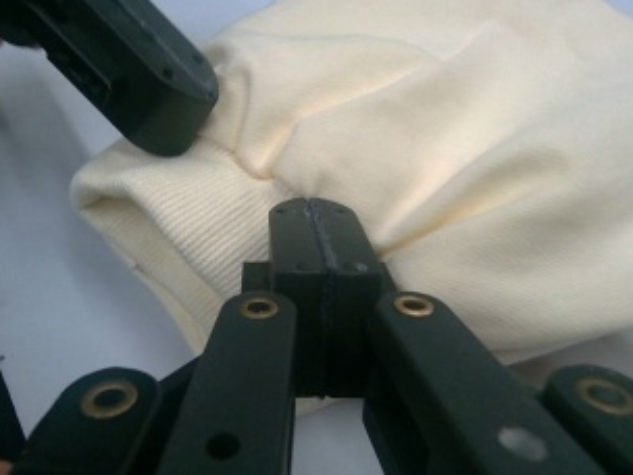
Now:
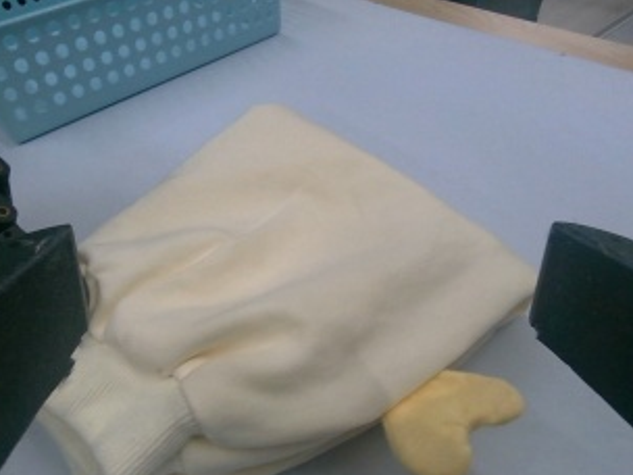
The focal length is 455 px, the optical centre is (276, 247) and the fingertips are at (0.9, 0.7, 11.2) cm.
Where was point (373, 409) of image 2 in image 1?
out of view
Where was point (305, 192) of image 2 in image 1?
[503, 24]
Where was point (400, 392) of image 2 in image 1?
out of view
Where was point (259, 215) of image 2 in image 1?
[452, 40]
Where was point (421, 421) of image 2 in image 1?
out of view
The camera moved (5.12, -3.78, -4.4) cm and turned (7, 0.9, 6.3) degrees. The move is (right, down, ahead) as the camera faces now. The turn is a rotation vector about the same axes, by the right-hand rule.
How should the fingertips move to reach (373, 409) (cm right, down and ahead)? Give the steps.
Match in image 1: out of view, so can't triangulate
Depth by eye ≈ 14.2 cm
Right of the camera = (x - centre x) * depth / focal length = (373 - 276) * 14.2 / 455 = 3.0 cm
Down from the camera = (y - centre y) * depth / focal length = (409 - 247) * 14.2 / 455 = 5.1 cm
From the fingertips = (right, down, depth) - fingertips = (3.0, 5.1, 14.2) - (0.9, 0.7, 11.2) = (2.1, 4.4, 3.0) cm
Would closing now pinch that exact spot? no
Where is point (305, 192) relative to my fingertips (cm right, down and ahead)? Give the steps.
Match in image 1: (503, 24)
Lens distortion: small
Corrected for the turn = (503, 24) rotated by (-7, -0.9, -6.3) degrees = (461, 69)
Parallax in x = 461 - 305 = 156 px
Pixels from centre = 461 - 276 = 185 px
Depth = (focal length * move right - pixels from centre * move ahead) / parallax = (455 * 5.12 - 185 * (-4.4)) / 156 = (2329.6 - (-814)) / 156 = 3143.6 / 156 = 20.2 cm
Right of the camera = (x - centre x) * depth / focal length = (305 - 276) * 20.2 / 455 = 1.3 cm
Down from the camera = (y - centre y) * depth / focal length = (192 - 247) * 20.2 / 455 = -2.4 cm
From the fingertips = (right, down, depth) - fingertips = (1.3, -2.4, 20.2) - (0.9, 0.7, 11.2) = (0.4, -3.1, 9.0) cm
Would closing now pinch that exact spot? no
